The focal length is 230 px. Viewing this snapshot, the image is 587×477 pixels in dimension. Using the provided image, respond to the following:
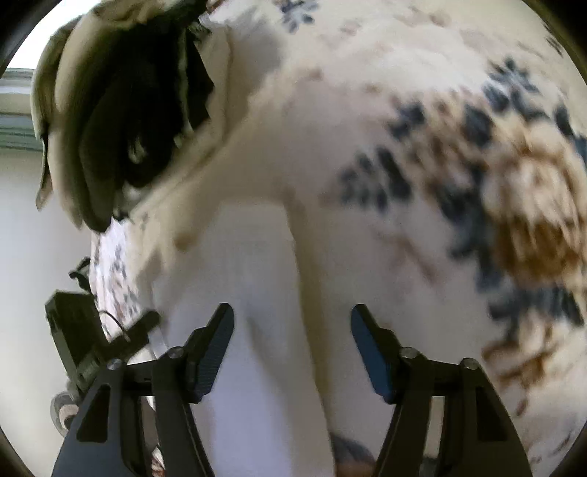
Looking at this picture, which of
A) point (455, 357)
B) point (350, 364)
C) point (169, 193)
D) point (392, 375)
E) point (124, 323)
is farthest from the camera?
point (124, 323)

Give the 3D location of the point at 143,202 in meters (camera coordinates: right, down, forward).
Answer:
(-0.171, -0.058, 0.228)

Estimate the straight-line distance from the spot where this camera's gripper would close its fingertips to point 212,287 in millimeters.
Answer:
62

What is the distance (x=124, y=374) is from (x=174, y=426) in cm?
3.1

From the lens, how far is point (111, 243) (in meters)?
0.410

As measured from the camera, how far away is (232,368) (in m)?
0.159

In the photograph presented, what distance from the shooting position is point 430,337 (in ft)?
0.295

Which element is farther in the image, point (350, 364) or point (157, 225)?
point (157, 225)

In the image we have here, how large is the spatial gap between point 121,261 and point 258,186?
36.2cm

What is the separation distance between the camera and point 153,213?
249 mm

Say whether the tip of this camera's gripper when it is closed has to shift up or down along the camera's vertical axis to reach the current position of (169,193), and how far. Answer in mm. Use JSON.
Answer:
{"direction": "up", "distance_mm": 100}

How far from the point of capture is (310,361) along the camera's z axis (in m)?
0.125

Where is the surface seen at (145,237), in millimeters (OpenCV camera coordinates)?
(-189, -18, 263)

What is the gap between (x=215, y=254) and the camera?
6.06 inches

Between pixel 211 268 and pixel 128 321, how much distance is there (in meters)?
0.311

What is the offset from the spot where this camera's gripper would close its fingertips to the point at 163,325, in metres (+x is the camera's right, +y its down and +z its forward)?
(-0.141, 0.047, 0.090)

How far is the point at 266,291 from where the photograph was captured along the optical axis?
13.1cm

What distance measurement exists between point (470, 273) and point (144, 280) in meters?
0.334

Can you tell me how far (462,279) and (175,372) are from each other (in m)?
0.122

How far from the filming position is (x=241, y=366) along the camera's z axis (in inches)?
5.95

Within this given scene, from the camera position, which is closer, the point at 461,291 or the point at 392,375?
the point at 392,375

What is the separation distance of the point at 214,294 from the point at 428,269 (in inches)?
5.43

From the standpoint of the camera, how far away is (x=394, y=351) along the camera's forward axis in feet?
0.233

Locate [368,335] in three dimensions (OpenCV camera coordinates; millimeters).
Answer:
(34, 35, 86)

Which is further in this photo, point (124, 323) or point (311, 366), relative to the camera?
point (124, 323)

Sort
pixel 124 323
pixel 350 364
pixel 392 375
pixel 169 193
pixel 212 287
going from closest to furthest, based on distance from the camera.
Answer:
1. pixel 392 375
2. pixel 350 364
3. pixel 212 287
4. pixel 169 193
5. pixel 124 323

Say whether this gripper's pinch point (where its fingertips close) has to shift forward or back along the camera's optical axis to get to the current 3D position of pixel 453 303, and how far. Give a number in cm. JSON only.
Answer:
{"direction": "back", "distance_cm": 4.5}
